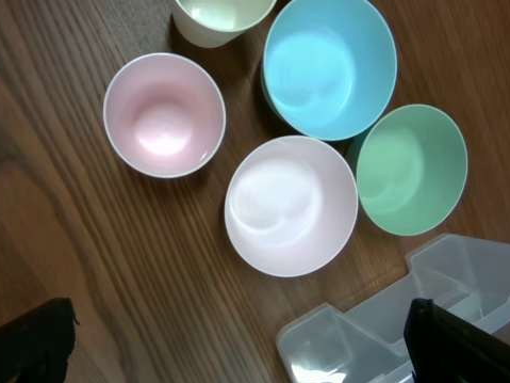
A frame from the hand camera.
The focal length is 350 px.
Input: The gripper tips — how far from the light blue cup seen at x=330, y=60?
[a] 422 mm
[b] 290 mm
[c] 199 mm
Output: b
